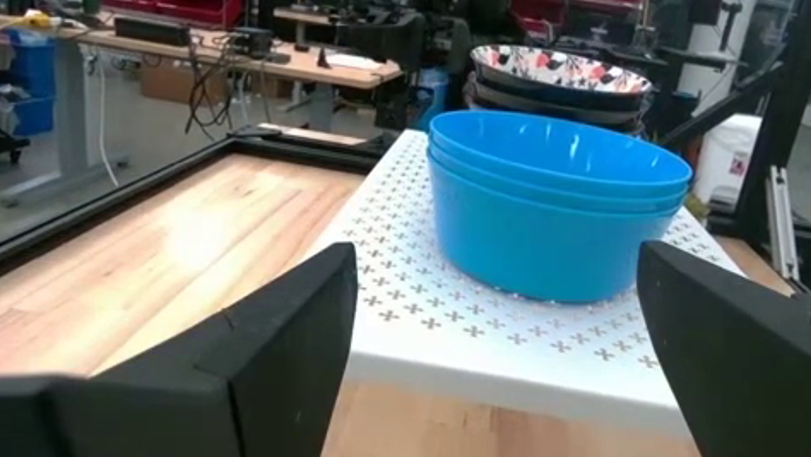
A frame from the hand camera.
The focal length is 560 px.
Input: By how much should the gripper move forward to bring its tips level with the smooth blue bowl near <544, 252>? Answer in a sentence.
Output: Ignoring sideways offset, the smooth blue bowl near <544, 252> is ahead of the fingertips along the approach axis by 102 millimetres.
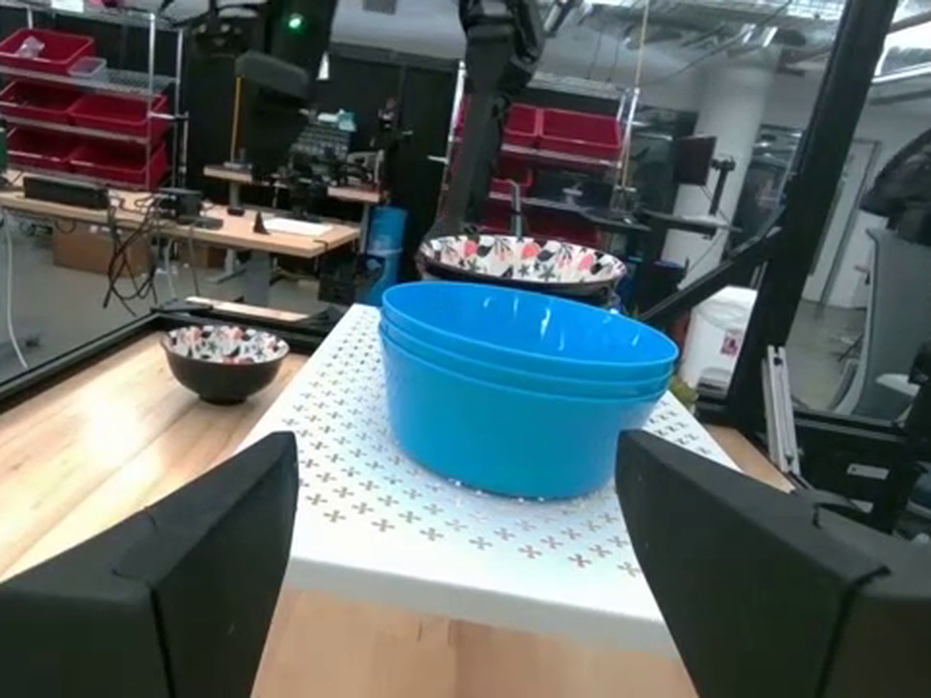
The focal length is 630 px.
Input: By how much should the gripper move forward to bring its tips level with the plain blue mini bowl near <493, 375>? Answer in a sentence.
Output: Ignoring sideways offset, the plain blue mini bowl near <493, 375> is ahead of the fingertips along the approach axis by 99 millimetres.
